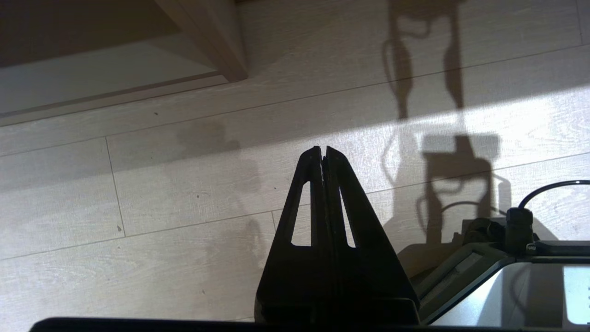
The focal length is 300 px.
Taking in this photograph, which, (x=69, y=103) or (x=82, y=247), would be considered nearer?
(x=69, y=103)

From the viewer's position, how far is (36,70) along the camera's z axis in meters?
0.489

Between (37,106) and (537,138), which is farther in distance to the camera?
(537,138)

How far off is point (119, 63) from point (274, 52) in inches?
10.23

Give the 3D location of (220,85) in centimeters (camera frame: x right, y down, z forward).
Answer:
(-14.2, -15.5, 56.3)

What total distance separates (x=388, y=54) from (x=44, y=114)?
2.065ft

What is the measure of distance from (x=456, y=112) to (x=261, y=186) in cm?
39.0

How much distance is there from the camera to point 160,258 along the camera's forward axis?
0.579 metres

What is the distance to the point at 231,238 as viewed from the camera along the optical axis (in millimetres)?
575

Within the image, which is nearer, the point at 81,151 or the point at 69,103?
the point at 69,103

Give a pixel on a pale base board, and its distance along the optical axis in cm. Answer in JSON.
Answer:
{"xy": [92, 78], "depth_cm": 48.9}

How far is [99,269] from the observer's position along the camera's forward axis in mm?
581

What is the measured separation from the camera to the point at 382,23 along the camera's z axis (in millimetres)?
550

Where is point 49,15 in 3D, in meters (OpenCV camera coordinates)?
(-0.400, -0.246, 0.483)

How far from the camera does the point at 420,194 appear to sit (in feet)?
1.864

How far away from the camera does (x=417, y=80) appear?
1.823 ft

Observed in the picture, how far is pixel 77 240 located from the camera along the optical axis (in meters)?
0.579

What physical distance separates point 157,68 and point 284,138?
0.792ft
